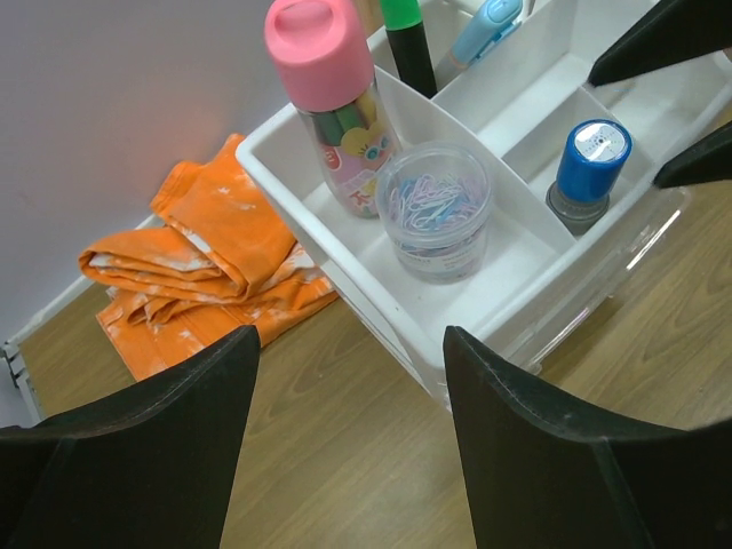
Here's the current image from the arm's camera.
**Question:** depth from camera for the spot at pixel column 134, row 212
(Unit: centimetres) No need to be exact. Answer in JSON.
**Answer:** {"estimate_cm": 61}

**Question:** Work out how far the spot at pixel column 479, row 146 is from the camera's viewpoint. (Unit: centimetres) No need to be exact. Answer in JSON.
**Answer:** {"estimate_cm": 24}

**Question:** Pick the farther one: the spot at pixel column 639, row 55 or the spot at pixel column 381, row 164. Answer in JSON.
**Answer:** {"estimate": "spot at pixel column 381, row 164"}

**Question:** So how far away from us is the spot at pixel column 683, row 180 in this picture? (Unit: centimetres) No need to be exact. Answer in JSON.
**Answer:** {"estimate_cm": 17}

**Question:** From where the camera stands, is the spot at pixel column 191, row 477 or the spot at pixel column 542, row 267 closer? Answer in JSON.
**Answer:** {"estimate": "spot at pixel column 191, row 477"}

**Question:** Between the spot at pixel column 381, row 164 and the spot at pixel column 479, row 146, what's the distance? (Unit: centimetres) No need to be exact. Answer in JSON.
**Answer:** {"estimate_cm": 5}

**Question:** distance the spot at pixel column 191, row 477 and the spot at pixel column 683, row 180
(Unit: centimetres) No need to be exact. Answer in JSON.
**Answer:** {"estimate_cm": 20}

